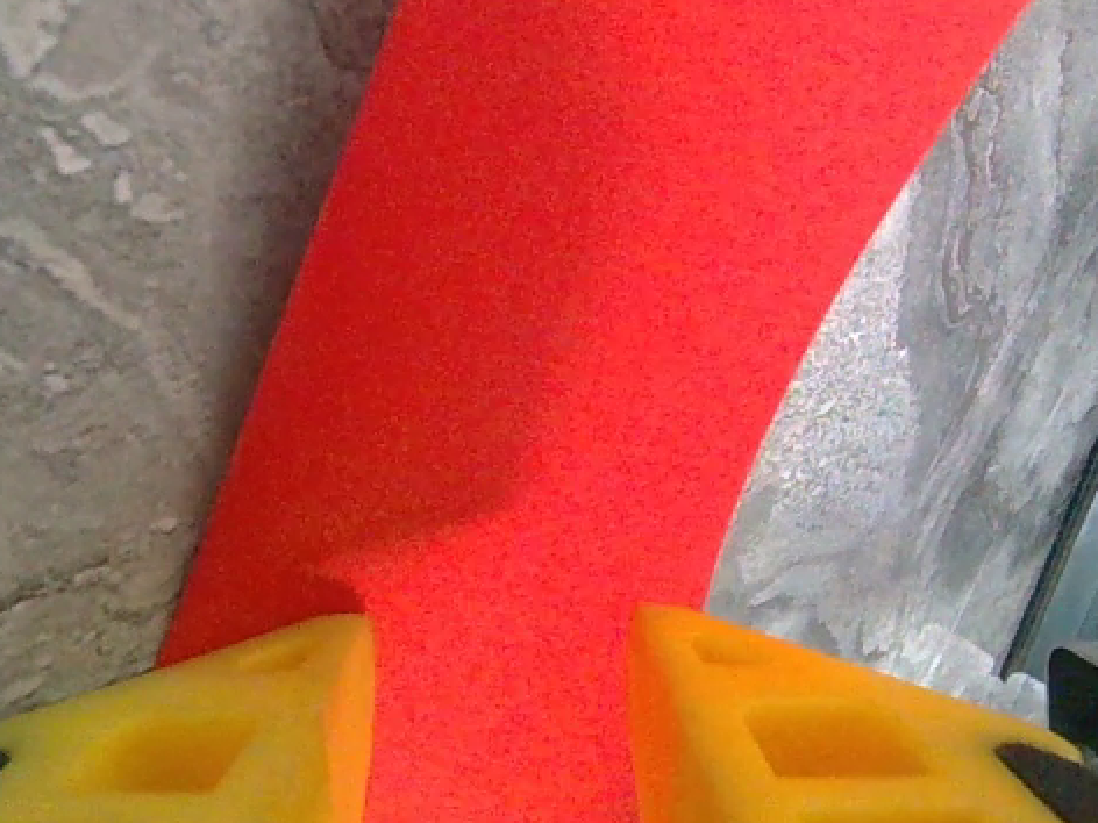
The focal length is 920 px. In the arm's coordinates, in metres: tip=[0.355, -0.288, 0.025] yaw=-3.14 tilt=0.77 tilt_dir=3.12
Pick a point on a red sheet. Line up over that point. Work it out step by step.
Red sheet: at (631, 222)
Where the gripper would land: (434, 612)
Error right in the picture ≈ 0.027 m
Error up in the picture ≈ 0.039 m
Picture right, in the arm's axes = (cos(yaw), sin(yaw)) = (cos(-3.14), sin(-3.14)) = (-1.000, -0.002)
Picture up, in the arm's axes = (-sin(yaw), cos(yaw)) = (0.002, -1.000)
Move = error right · picture right + error up · picture up = 0.027 · (-1.000, -0.002) + 0.039 · (0.002, -1.000) = (-0.027, -0.039) m
Goal = tip + move = (0.355, -0.288) + (-0.027, -0.039) = (0.328, -0.327) m
Length of the move = √((-0.027)² + (-0.039)²) = 0.047 m
Lined up before the move (within 0.02 m)? 0.047 ≥ 0.02, so no
